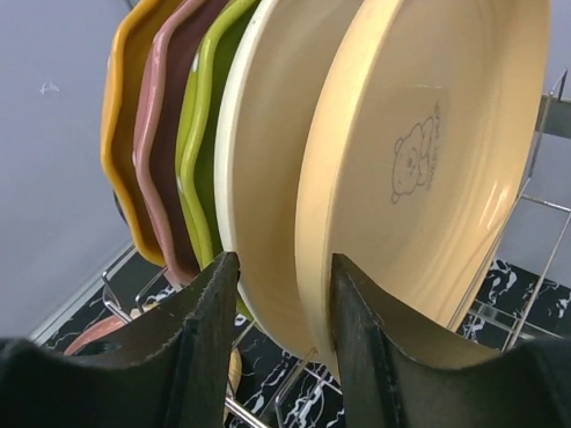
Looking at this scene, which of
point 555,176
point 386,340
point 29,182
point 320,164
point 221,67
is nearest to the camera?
point 386,340

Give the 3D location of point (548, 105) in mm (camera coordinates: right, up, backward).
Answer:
(160, 66, -272)

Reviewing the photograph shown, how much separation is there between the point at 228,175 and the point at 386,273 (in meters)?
0.109

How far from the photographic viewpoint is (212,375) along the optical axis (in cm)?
10.2

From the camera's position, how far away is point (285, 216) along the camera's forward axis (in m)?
0.173

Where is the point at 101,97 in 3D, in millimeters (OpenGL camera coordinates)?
(-292, 184, -712)

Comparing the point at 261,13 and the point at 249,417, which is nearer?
the point at 261,13

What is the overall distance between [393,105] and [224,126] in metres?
0.079

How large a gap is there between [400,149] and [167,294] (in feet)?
1.892

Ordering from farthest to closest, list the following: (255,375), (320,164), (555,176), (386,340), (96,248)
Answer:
(96,248), (255,375), (555,176), (320,164), (386,340)

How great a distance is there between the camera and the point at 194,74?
163 mm

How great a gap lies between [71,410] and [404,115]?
178mm

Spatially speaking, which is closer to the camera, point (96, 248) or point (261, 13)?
point (261, 13)

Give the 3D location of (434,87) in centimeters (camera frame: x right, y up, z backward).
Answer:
(6.9, 5.9, -20.9)

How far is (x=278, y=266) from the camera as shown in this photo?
17.4 centimetres

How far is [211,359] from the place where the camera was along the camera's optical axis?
0.329 ft

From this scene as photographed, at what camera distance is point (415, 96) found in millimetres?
197

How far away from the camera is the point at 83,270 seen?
31.97 inches

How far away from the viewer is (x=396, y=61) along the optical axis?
0.584ft

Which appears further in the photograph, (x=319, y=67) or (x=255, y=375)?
(x=255, y=375)

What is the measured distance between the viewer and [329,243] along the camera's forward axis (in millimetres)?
130

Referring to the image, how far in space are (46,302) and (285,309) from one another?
2.412 ft

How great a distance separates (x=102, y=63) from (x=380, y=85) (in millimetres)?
636
